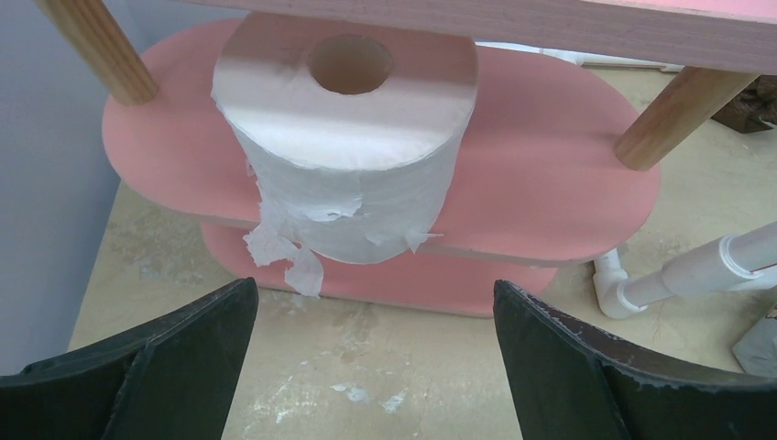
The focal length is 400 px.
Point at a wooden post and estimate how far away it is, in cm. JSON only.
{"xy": [82, 18], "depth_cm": 21.9}
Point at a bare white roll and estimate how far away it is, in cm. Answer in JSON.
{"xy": [341, 82], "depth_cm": 18.5}
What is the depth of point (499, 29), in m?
0.106
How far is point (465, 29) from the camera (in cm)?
10.9
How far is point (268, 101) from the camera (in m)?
0.159
